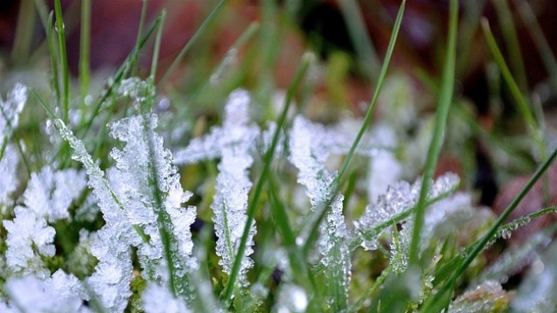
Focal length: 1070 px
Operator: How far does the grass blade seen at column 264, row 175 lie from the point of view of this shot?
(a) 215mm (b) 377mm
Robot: (a) 215mm
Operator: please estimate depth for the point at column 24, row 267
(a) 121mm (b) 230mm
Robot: (b) 230mm
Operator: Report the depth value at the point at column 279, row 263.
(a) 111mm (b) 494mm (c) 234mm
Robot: (c) 234mm
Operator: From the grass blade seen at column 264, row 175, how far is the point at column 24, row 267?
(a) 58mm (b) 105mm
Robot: (a) 58mm
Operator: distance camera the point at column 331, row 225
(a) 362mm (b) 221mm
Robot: (b) 221mm
